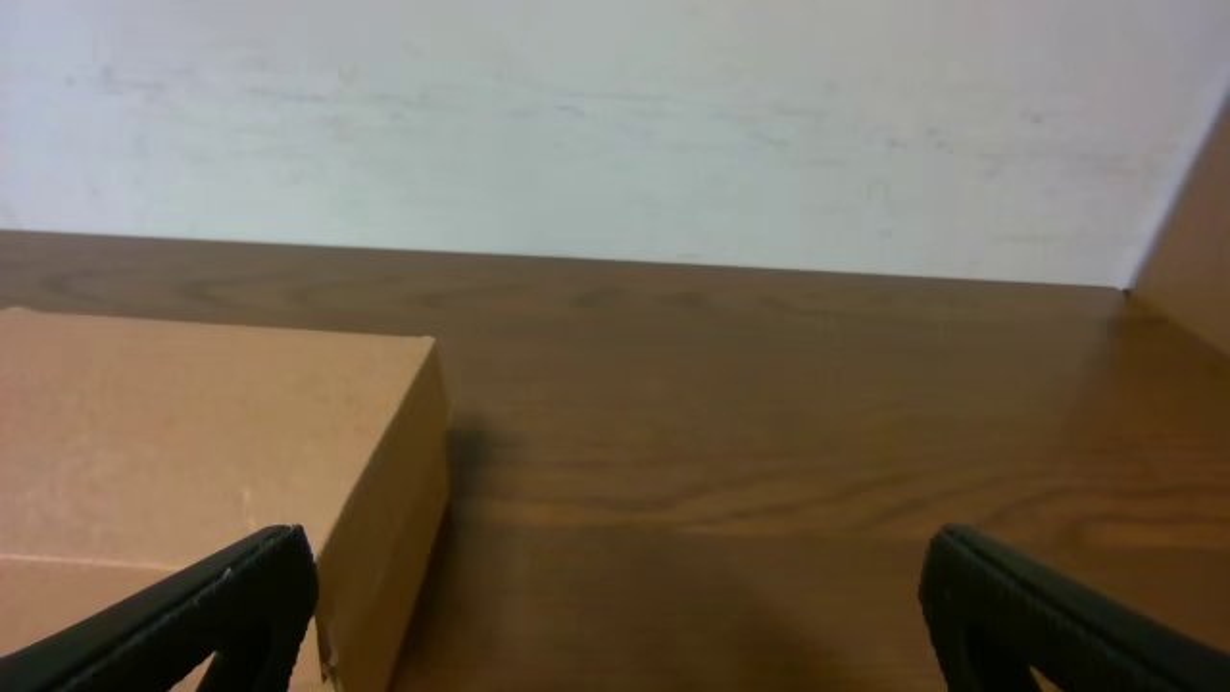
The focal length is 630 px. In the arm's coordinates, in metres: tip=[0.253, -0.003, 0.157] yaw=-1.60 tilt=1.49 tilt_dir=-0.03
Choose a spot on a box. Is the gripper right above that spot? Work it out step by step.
Box: at (195, 433)
Going straight down, the gripper lands: below the picture
Error right in the picture ≈ -0.138 m
Error up in the picture ≈ 0.100 m
Picture right, in the arm's axes = (cos(yaw), sin(yaw)) = (cos(-1.60), sin(-1.60)) = (-0.029, -1.000)
Picture up, in the arm's axes = (-sin(yaw), cos(yaw)) = (1.000, -0.029)
Move = error right × picture right + error up × picture up = -0.138 × (-0.029, -1.000) + 0.100 × (1.000, -0.029) = (0.104, 0.135) m
Goal = tip + move = (0.253, -0.003) + (0.104, 0.135) = (0.357, 0.132) m
Distance to move = √(0.104² + 0.135²) = 0.170 m
Lined up (within 0.02 m)? 0.170 ≥ 0.02, so no
